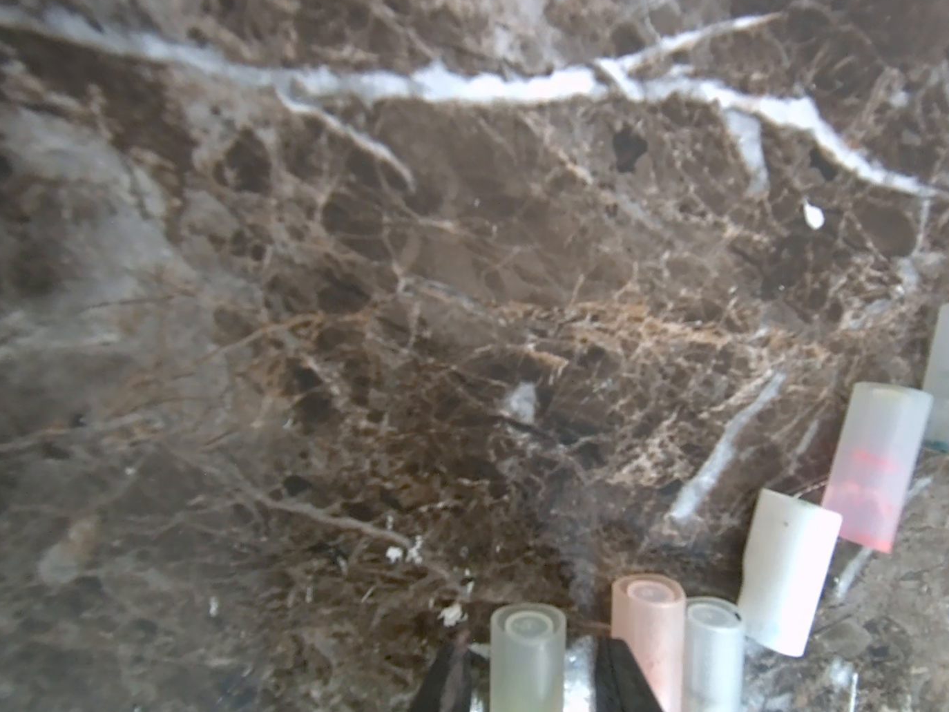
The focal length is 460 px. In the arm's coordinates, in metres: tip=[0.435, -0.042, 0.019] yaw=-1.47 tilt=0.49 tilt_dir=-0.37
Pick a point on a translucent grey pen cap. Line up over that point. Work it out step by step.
Translucent grey pen cap: pixel (715, 632)
Where the gripper would land: (533, 666)
Error right in the image ≈ 0.040 m
Error up in the image ≈ 0.004 m
Image right, in the arm's axes = (cos(yaw), sin(yaw)) = (cos(-1.47), sin(-1.47)) = (0.101, -0.995)
Image up, in the arm's axes = (-sin(yaw), cos(yaw)) = (0.995, 0.101)
Move = error right * image right + error up * image up = 0.040 * (0.101, -0.995) + 0.004 * (0.995, 0.101) = (0.008, -0.039) m
Goal = tip + move = (0.435, -0.042) + (0.008, -0.039) = (0.443, -0.081) m
Distance to move = sqrt(0.008^2 + (-0.039)^2) = 0.040 m
Already lined up (within 0.02 m)? 0.040 >= 0.02, so no
